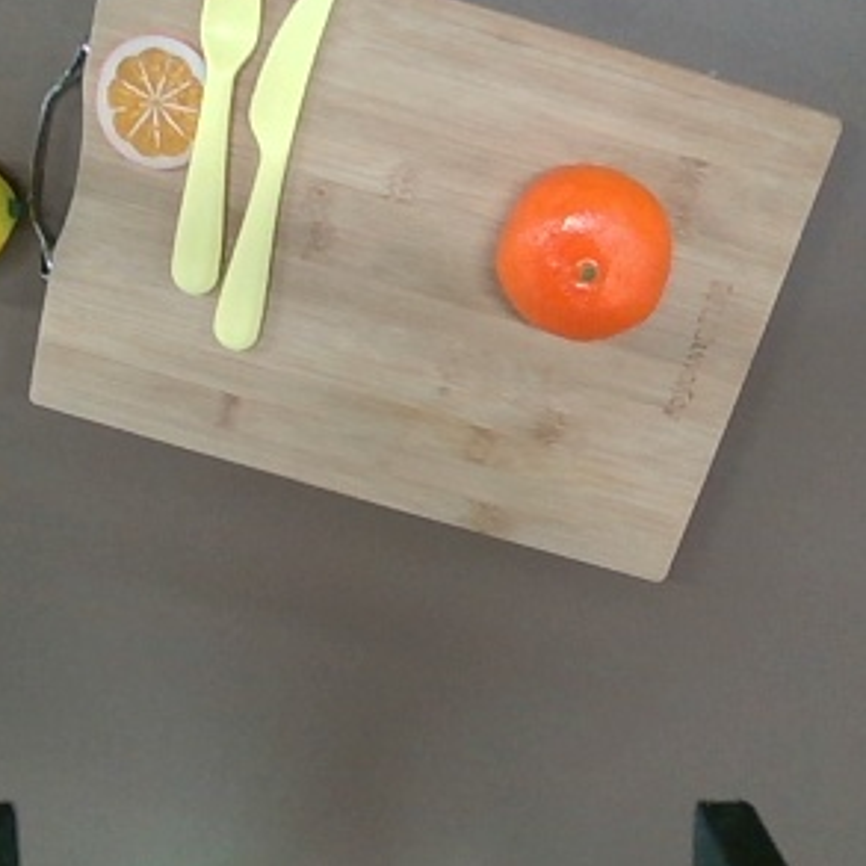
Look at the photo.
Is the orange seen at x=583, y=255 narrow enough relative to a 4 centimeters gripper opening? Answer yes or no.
no

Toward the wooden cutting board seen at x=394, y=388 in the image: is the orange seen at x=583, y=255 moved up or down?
down

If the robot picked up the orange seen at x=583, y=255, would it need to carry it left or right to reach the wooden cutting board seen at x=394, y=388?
left

